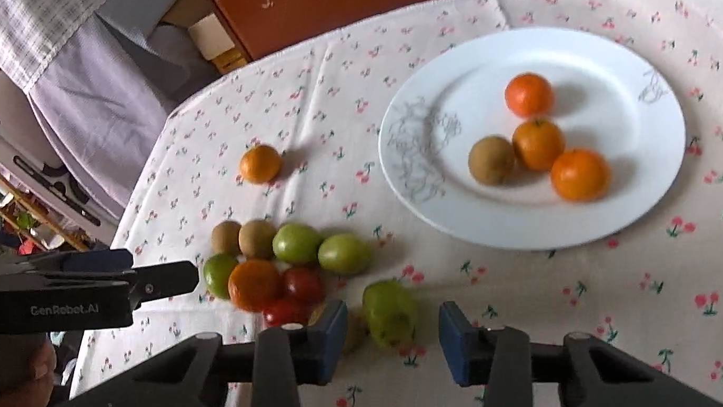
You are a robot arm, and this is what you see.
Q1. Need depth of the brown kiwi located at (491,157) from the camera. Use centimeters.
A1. The camera is 20.9 centimeters from the brown kiwi located at (491,157).

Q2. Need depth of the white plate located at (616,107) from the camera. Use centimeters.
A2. The camera is 22.3 centimeters from the white plate located at (616,107).

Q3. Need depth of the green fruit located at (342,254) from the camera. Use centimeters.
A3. The camera is 21.7 centimeters from the green fruit located at (342,254).

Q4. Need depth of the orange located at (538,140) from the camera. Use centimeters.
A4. The camera is 20.3 centimeters from the orange located at (538,140).

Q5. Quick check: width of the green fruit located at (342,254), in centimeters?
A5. The green fruit located at (342,254): about 3.0 centimeters.

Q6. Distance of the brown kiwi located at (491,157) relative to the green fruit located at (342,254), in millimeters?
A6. 98 millimeters

